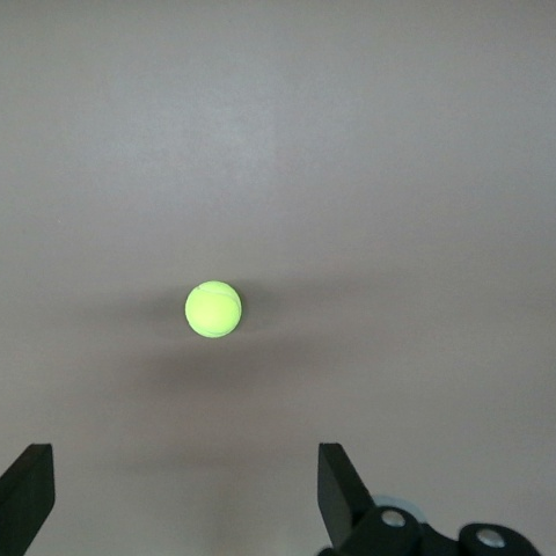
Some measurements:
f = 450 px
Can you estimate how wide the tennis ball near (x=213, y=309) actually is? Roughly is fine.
0.06 meters.
